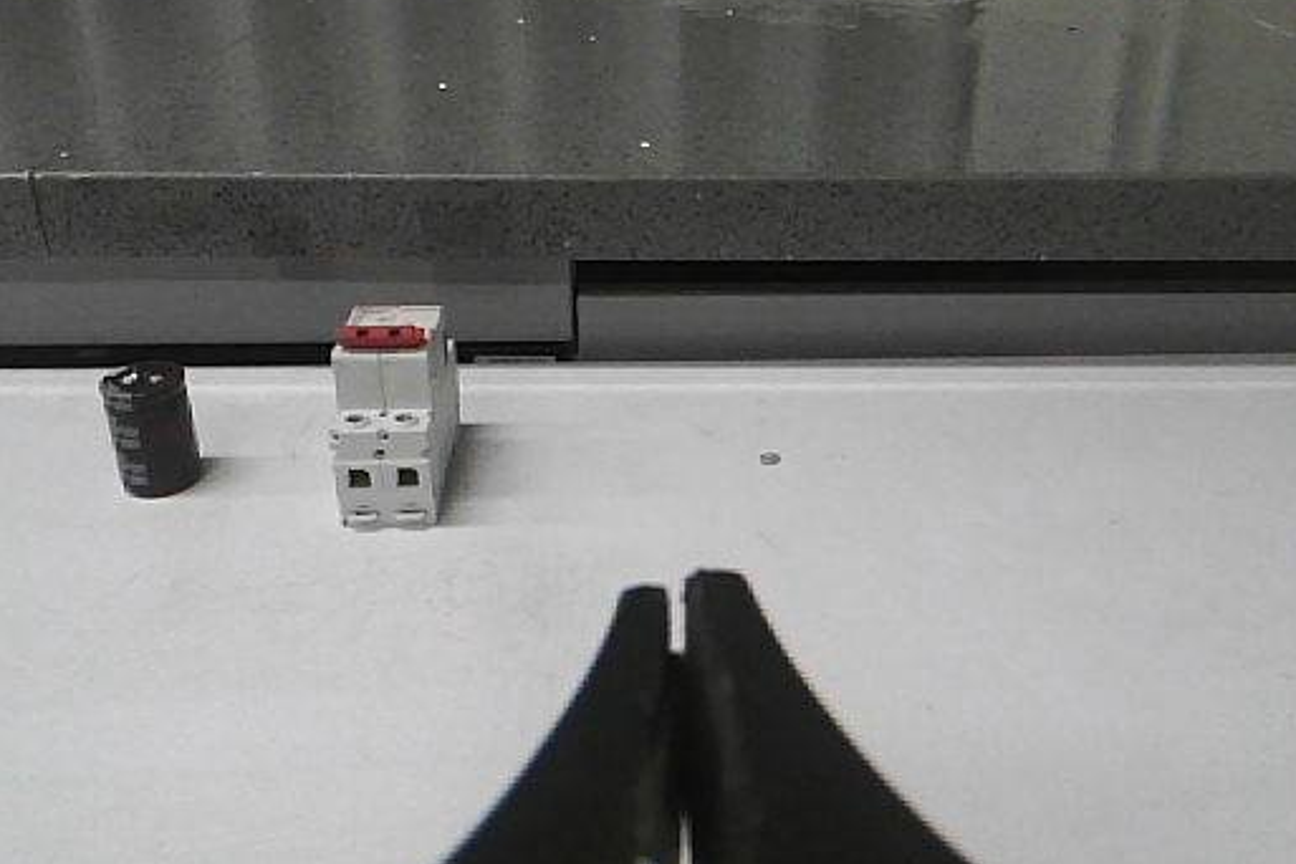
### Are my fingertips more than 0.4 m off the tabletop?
no

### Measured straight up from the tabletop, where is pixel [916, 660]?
0.000 m

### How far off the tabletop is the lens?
0.268 m

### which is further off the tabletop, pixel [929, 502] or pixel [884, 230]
pixel [884, 230]

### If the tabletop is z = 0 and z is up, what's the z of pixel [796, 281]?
0.037 m

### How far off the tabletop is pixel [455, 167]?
0.096 m

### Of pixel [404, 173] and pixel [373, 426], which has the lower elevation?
pixel [373, 426]

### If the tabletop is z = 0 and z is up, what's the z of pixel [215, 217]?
0.078 m

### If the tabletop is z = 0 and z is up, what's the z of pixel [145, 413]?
0.037 m

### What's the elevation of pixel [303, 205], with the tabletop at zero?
0.083 m

